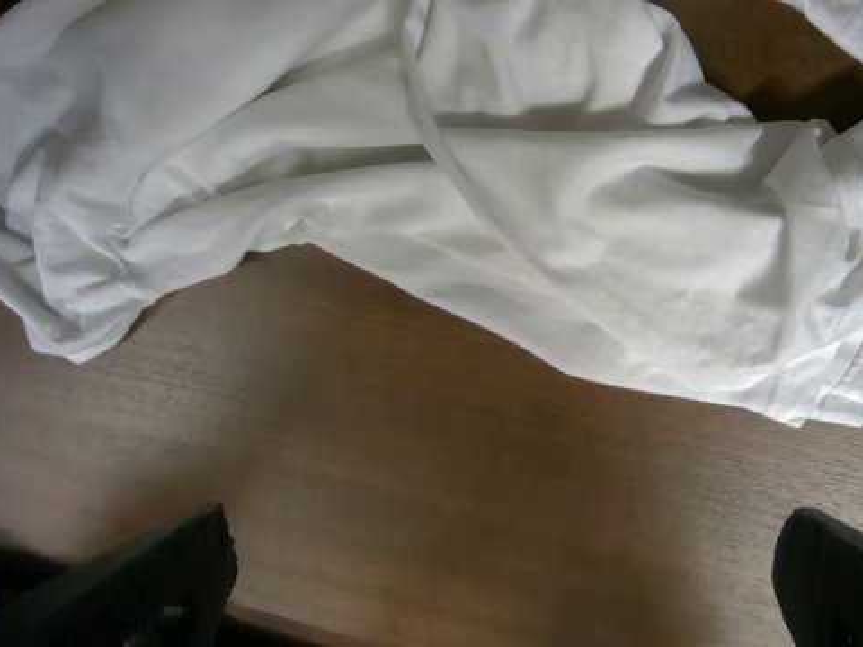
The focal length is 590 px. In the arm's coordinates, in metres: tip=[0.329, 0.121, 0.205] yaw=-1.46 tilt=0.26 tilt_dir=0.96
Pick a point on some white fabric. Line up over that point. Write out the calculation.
White fabric: pixel (721, 259)
Where the gripper would land: (589, 286)
Error right in the picture ≈ 0.062 m
Error up in the picture ≈ 0.016 m
Picture right, in the arm's axes = (cos(yaw), sin(yaw)) = (cos(-1.46), sin(-1.46)) = (0.111, -0.994)
Picture up, in the arm's axes = (-sin(yaw), cos(yaw)) = (0.994, 0.111)
Move = error right × picture right + error up × picture up = 0.062 × (0.111, -0.994) + 0.016 × (0.994, 0.111) = (0.023, -0.060) m
Goal = tip + move = (0.329, 0.121) + (0.023, -0.060) = (0.352, 0.061) m
Distance to move = √(0.023² + (-0.060)²) = 0.064 m
Lined up before moving (within 0.02 m)? 0.064 ≥ 0.02, so no
